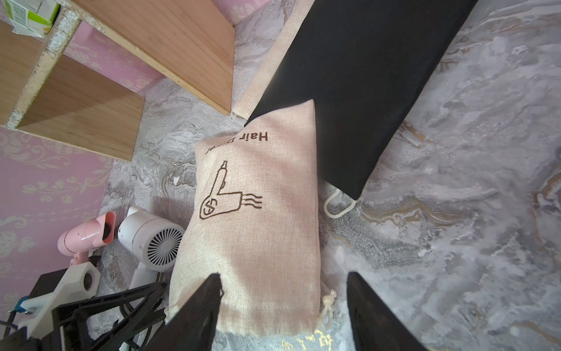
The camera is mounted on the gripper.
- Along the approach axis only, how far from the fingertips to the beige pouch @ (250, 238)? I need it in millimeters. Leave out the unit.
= 67
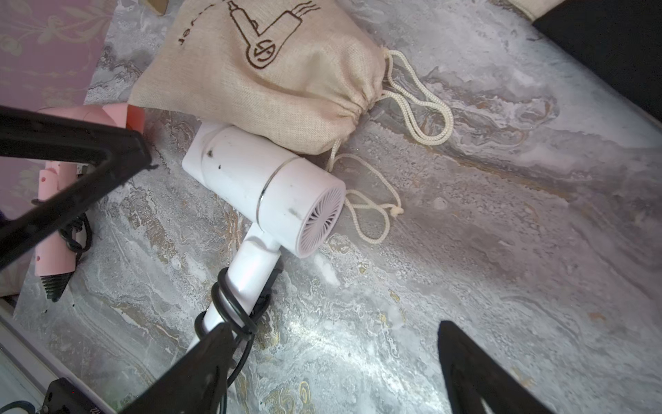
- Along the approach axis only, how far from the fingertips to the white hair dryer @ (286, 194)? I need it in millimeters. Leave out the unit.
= 86
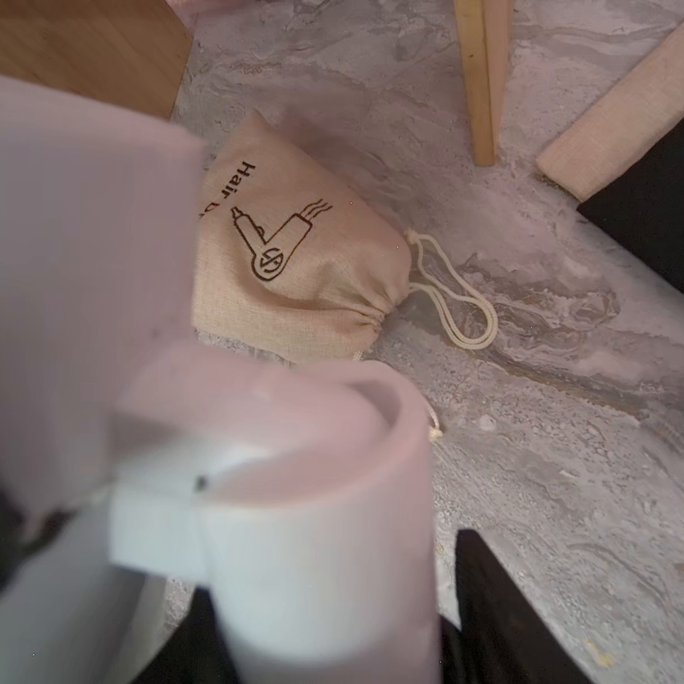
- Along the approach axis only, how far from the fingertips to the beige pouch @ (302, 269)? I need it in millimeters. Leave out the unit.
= 186
